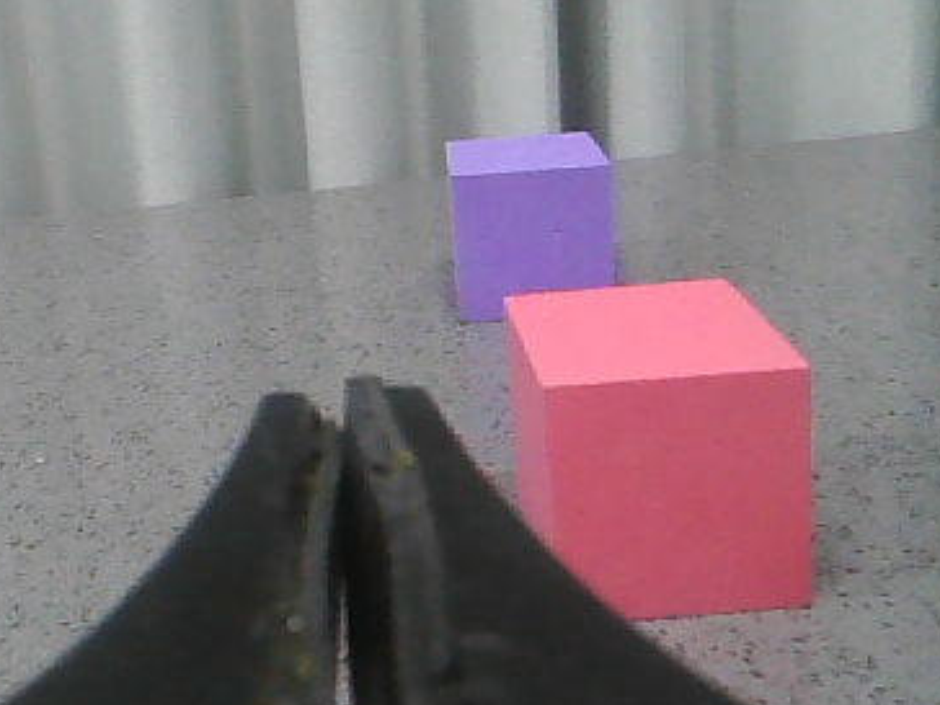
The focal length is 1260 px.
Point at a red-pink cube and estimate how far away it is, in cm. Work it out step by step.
Pixel: (659, 396)
Opposite edges: (653, 286), (678, 613)
Size in the image = √((678 − 653)² + (613 − 286)²) = 328 px
Real size ≈ 8.1 cm
Depth = focal length × real size / size in the image = 1260 × 8.1 / 328 = 31.1 cm
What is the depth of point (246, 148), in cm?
74.7
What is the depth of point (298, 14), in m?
0.708
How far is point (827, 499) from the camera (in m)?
0.343
